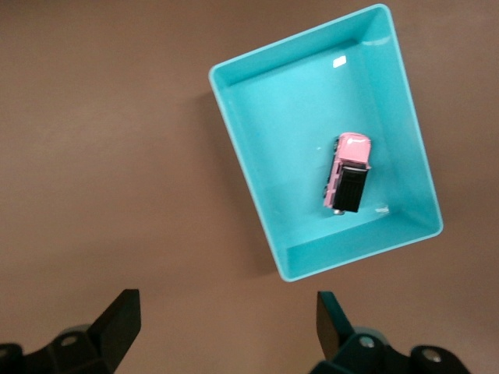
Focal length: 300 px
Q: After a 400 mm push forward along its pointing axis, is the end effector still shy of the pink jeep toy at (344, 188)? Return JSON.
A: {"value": false}
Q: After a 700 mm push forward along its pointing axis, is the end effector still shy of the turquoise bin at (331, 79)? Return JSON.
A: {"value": false}
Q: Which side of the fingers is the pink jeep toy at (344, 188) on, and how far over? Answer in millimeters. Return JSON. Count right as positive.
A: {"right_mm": 157}
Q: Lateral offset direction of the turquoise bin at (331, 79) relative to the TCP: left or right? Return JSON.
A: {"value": "right"}
